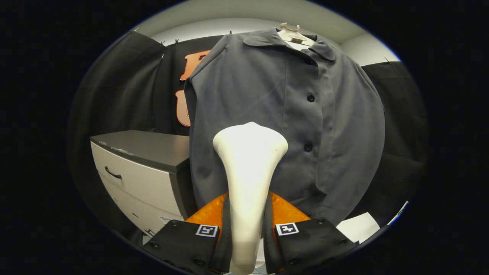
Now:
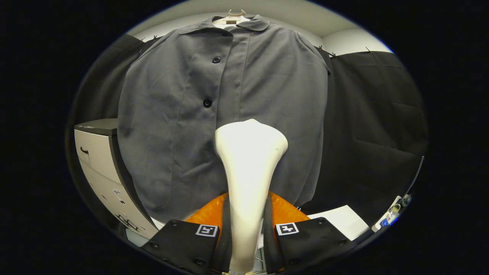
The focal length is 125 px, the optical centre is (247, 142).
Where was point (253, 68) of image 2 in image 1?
[341, 112]
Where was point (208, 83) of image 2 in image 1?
[308, 124]
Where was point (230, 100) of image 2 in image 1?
[325, 142]
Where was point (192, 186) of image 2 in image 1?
hidden
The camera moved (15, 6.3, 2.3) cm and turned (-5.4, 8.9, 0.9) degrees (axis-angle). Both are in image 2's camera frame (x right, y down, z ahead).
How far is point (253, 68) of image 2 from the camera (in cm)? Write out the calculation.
Same point in image 1: (341, 112)
Lens distortion: too large to triangulate
Estimated depth: about 19.8 cm
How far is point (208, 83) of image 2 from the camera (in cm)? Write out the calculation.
Same point in image 1: (308, 124)
Lens distortion: too large to triangulate
Estimated depth: about 19.8 cm
